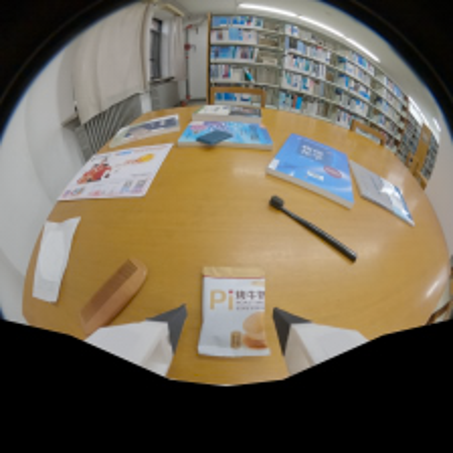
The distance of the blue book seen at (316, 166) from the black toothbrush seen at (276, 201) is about 18.5 cm.
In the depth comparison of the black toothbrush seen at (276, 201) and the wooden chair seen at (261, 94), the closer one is the black toothbrush.
